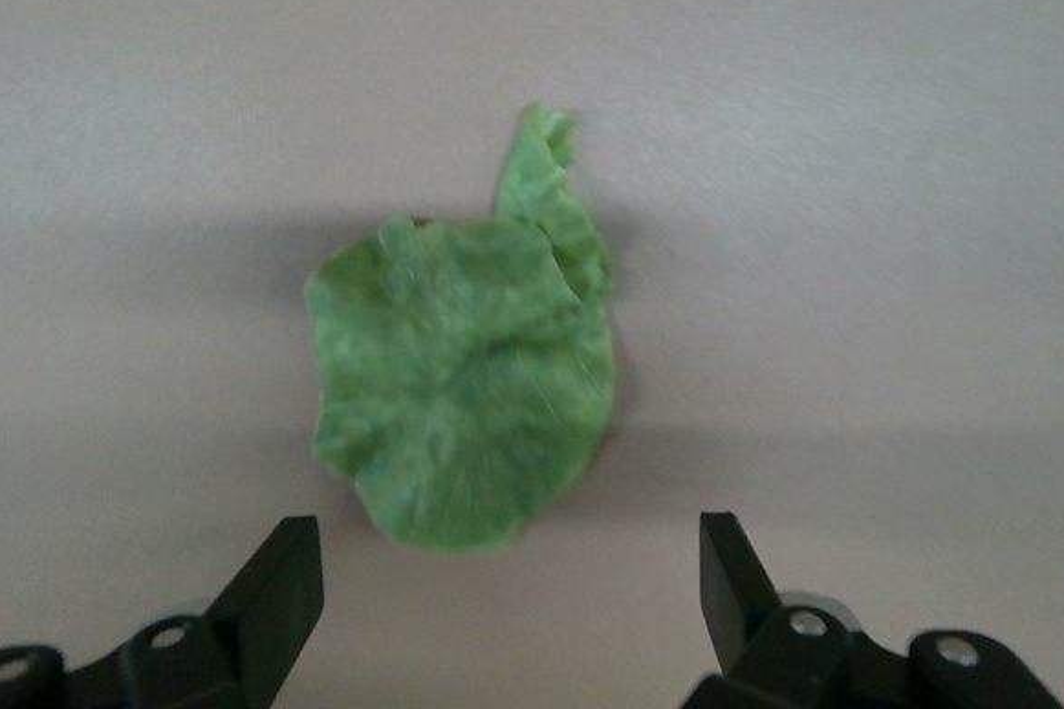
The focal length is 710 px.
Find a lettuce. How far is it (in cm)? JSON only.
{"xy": [462, 391], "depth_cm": 24.0}
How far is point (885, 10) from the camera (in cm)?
22.0
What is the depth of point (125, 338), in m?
0.249
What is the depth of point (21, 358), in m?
0.253
